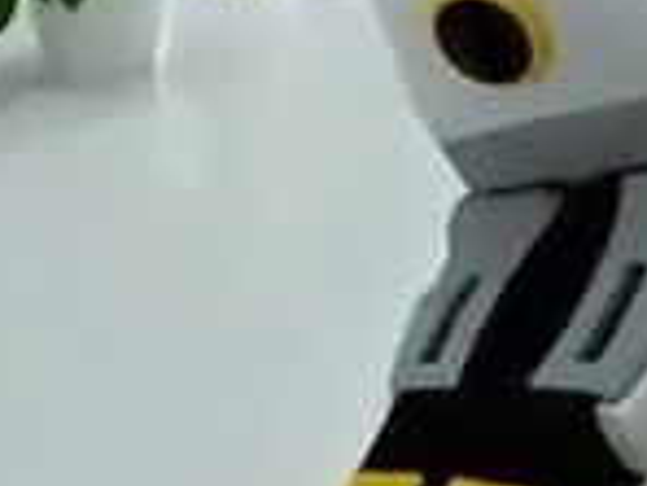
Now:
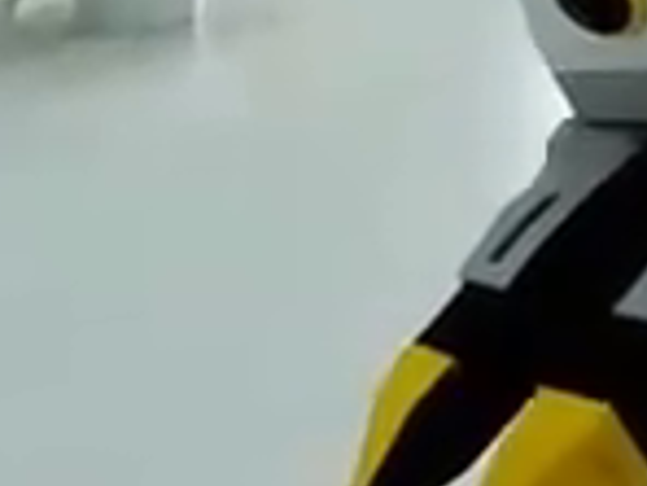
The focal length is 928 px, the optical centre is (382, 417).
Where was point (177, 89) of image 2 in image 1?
[132, 134]
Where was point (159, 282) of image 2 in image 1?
[98, 315]
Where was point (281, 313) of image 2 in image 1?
[210, 342]
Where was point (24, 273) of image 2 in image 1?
out of view
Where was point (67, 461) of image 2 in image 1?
out of view
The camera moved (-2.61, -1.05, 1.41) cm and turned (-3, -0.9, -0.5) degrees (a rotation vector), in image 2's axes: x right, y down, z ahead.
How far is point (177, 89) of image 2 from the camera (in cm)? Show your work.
Same point in image 1: (132, 134)
Lens distortion: too large to triangulate
Estimated depth: about 63.2 cm
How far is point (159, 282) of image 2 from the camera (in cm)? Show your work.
Same point in image 1: (98, 315)
Lens distortion: too large to triangulate
Estimated depth: about 40.2 cm
